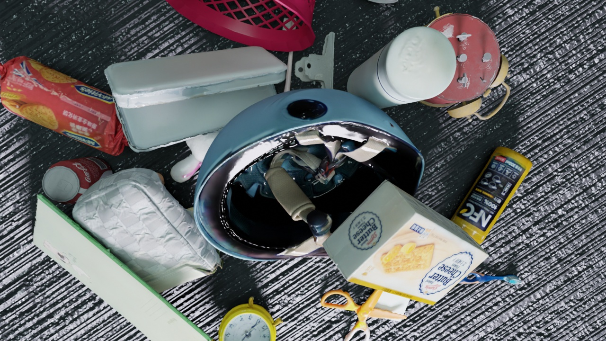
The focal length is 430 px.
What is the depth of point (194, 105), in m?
0.50
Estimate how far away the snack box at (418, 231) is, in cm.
51.8
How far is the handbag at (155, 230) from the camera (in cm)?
54.9
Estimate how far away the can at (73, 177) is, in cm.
55.8
